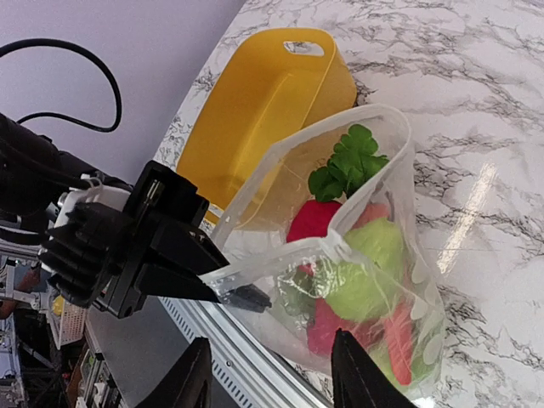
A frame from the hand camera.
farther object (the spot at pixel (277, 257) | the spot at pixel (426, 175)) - the spot at pixel (426, 175)
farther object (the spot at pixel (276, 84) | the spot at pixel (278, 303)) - the spot at pixel (276, 84)
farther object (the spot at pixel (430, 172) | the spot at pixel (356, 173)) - the spot at pixel (430, 172)
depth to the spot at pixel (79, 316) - 83.4 centimetres
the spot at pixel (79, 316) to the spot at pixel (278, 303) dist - 99.7 centimetres
